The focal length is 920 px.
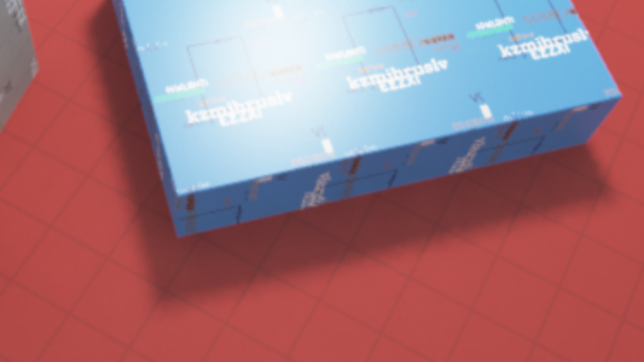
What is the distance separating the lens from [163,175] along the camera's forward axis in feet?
1.847

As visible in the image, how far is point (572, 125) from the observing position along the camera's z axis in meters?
0.602

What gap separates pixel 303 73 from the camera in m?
0.563

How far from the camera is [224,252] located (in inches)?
22.16

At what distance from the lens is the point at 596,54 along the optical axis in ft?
1.966

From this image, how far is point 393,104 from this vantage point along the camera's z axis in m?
0.561

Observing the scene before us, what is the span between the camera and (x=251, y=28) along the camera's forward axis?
574 mm

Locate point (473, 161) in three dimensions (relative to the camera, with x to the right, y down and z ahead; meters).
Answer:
(0.096, -0.012, 0.604)

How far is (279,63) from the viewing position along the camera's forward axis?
0.565m

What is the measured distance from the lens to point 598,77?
0.591 m
